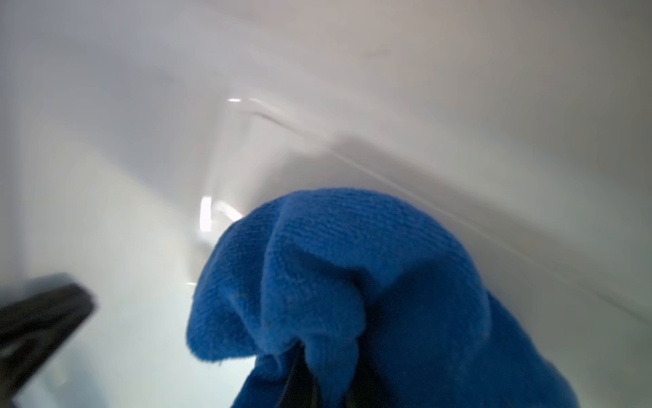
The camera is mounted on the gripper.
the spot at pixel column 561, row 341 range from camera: 0.081 metres
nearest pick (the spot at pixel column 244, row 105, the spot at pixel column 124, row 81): the spot at pixel column 244, row 105
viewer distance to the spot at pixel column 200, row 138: 0.117 metres
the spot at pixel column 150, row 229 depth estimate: 0.142 metres
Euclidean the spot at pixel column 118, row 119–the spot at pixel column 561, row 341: 0.235 metres
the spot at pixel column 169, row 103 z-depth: 0.120 metres
